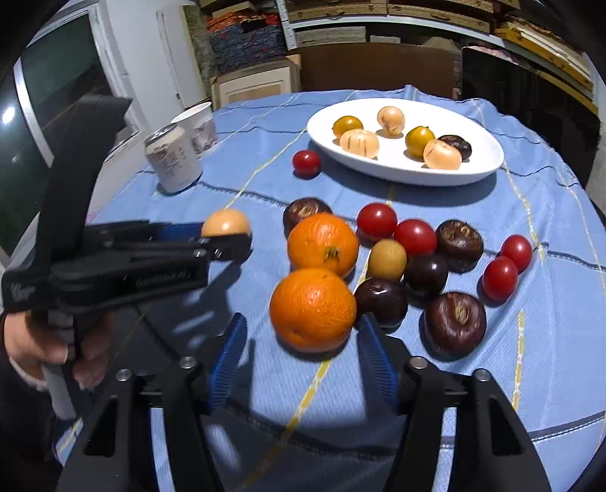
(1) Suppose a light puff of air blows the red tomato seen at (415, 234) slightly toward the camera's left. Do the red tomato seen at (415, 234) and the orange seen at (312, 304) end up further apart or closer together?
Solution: closer together
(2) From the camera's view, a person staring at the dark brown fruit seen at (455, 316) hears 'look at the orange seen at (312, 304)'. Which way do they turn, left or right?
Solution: left
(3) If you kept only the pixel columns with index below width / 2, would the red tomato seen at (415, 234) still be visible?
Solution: no
